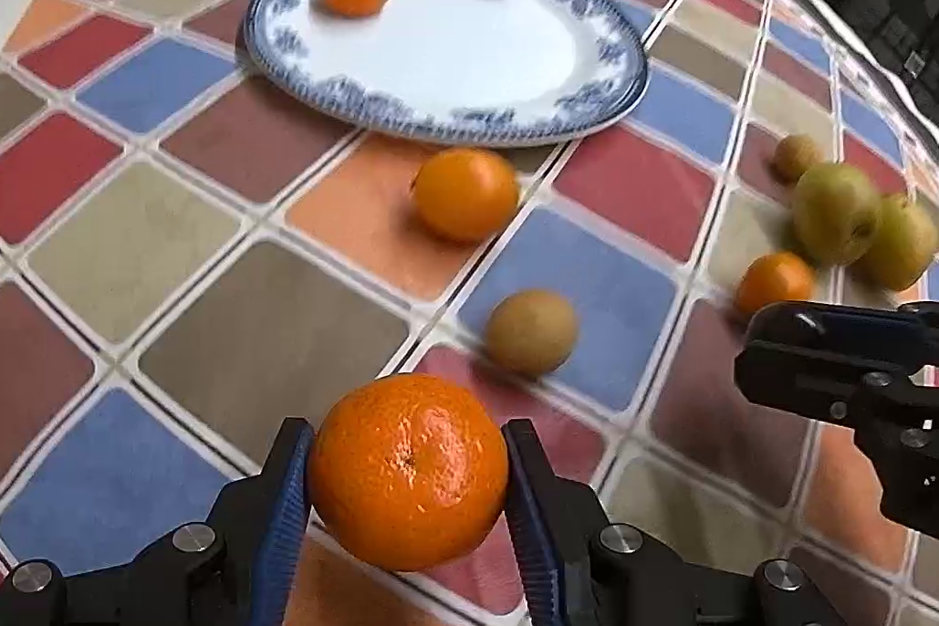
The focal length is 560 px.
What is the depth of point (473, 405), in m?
0.107
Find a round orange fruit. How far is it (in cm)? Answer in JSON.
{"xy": [410, 464], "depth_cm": 9.2}
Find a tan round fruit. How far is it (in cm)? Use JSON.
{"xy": [531, 332], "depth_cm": 16.6}
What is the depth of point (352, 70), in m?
0.252
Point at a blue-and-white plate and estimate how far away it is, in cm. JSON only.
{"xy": [541, 60], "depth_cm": 27.6}
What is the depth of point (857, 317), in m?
0.131
